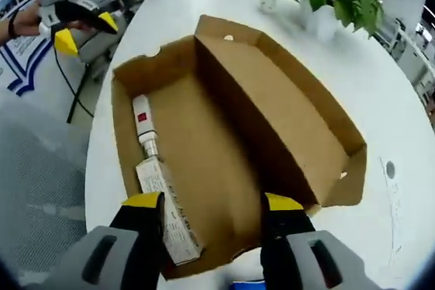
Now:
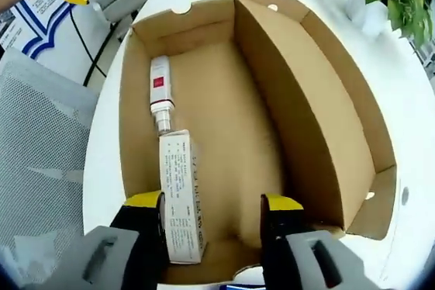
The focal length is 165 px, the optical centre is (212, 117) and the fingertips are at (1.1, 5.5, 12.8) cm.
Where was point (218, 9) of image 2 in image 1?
[182, 49]
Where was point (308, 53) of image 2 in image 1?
[262, 74]
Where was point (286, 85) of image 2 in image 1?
[245, 105]
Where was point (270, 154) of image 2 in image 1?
[243, 162]
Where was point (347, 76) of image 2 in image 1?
[304, 84]
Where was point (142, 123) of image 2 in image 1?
[134, 153]
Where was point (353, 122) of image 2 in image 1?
[317, 121]
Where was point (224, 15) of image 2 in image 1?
[188, 53]
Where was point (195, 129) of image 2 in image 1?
[177, 152]
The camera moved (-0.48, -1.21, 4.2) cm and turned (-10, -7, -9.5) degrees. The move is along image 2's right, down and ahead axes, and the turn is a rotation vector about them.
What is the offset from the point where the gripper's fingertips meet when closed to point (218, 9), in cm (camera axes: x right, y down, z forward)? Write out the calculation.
In image 1: (182, 49)
Lens distortion: too large to triangulate
Depth ~ 19.6 cm
Right of the camera ~ 0.9 cm
Down from the camera ~ -15.3 cm
Offset = (right, down, depth) - fingertips = (0.9, -15.3, 19.6) - (1.1, 5.5, 12.8) = (-0.2, -20.8, 6.8) cm
If I closed now, would that point be between the fingertips? no
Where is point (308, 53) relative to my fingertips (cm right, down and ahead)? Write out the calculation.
In image 1: (262, 74)
Lens distortion: too large to triangulate
Depth ~ 17.0 cm
Right of the camera ~ 12.1 cm
Down from the camera ~ -8.1 cm
Offset = (right, down, depth) - fingertips = (12.1, -8.1, 17.0) - (1.1, 5.5, 12.8) = (11.0, -13.6, 4.2) cm
If I closed now, would that point be between the fingertips? no
